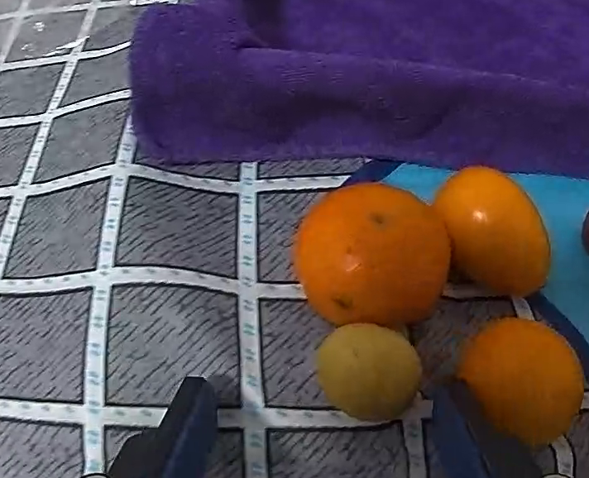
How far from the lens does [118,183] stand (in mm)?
160

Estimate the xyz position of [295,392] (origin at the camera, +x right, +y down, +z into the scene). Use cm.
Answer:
(0.0, 3.9, 12.6)

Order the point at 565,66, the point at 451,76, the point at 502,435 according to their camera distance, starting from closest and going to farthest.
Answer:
the point at 502,435 → the point at 451,76 → the point at 565,66

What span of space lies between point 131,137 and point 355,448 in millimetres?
124

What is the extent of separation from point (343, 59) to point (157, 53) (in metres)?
0.057

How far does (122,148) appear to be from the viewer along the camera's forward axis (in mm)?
168

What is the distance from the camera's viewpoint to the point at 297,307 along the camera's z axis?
0.142 meters

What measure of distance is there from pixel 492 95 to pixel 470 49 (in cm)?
7.6

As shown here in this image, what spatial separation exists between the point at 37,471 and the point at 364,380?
88mm

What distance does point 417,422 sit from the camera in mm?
121

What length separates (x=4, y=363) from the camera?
12.7cm

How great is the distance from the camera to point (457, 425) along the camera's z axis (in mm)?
93

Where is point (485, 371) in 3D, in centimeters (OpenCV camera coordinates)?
(4.4, 3.0, 10.8)

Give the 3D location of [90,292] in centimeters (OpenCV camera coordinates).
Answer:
(-5.9, 1.5, 13.9)

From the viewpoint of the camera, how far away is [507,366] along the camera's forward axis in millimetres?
107

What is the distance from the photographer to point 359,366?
0.114 m

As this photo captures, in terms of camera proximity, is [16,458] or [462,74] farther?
[462,74]

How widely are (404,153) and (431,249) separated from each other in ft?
0.174

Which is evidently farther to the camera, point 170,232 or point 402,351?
point 170,232

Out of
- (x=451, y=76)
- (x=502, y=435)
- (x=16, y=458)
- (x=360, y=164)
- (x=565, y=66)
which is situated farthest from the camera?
(x=565, y=66)

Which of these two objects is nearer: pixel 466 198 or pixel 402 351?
pixel 402 351

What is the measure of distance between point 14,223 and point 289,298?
98 mm

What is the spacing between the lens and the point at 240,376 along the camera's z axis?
0.127 meters
